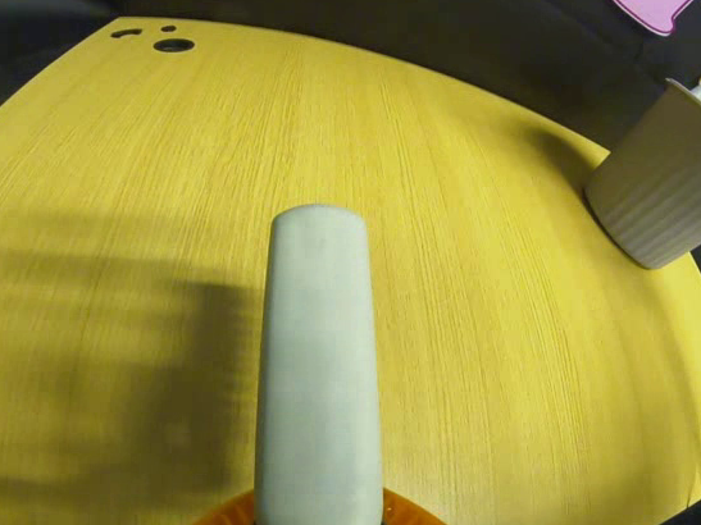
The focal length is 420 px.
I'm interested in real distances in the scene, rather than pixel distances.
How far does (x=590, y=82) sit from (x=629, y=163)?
0.287m

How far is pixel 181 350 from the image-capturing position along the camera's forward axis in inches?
8.78

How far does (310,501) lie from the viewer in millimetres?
89

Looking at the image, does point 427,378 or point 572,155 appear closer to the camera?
point 427,378

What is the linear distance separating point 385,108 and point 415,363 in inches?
14.47

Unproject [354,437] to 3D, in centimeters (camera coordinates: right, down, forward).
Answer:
(0.2, 5.3, 10.1)

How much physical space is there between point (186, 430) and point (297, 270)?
0.455 ft

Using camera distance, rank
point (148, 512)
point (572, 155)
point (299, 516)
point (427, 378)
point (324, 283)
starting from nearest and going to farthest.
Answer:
point (299, 516)
point (324, 283)
point (148, 512)
point (427, 378)
point (572, 155)

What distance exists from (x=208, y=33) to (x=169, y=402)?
0.591 m

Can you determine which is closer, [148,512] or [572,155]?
[148,512]

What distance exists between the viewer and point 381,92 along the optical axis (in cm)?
51.2

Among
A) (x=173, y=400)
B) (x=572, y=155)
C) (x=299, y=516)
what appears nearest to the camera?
(x=299, y=516)

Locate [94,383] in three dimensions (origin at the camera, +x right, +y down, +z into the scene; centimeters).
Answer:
(-14.6, 7.5, 19.0)

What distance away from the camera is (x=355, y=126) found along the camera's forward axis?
0.435 m

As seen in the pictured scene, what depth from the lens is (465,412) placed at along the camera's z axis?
0.843ft

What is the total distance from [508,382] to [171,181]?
32.0 cm

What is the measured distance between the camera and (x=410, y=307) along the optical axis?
301 mm

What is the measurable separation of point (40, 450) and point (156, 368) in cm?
9.2

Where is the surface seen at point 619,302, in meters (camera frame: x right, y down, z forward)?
(0.316, 0.042, 0.403)

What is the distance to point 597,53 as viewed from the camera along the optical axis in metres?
0.523

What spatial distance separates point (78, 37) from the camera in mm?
444

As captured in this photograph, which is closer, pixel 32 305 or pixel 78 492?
pixel 78 492

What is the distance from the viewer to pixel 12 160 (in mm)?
264
